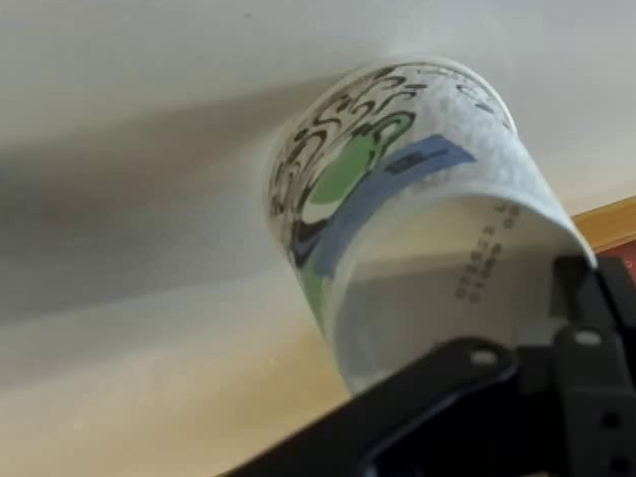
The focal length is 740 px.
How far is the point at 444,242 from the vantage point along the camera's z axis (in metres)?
0.169

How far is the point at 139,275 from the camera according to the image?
0.945ft

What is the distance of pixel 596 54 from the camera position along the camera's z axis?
289mm

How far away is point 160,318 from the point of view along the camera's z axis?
0.313m

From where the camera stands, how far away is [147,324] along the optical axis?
1.027 ft

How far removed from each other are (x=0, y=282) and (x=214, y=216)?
0.071m

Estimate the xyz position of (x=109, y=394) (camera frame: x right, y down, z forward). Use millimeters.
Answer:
(-87, 67, 341)

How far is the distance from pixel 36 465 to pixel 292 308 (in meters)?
0.132

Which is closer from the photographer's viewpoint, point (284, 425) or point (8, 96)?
point (8, 96)

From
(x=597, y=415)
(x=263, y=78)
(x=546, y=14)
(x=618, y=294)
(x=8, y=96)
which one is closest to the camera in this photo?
(x=597, y=415)

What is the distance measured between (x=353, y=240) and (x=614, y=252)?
0.816ft

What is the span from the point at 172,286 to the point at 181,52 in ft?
0.353

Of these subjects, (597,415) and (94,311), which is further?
(94,311)

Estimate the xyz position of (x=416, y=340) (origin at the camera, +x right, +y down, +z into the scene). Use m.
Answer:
(0.024, 0.025, 0.178)

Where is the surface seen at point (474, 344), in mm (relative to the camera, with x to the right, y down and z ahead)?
(26, 17, 119)

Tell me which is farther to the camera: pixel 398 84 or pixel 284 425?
pixel 284 425

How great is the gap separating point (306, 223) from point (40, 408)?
0.635 ft

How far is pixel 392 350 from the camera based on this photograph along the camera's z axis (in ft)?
0.583

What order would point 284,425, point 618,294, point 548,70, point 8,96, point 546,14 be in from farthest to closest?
point 284,425
point 548,70
point 546,14
point 8,96
point 618,294

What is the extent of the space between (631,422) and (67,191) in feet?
0.650

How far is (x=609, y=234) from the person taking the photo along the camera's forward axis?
0.373 m

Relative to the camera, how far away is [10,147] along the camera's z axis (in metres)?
0.227

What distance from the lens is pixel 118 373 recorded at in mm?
332
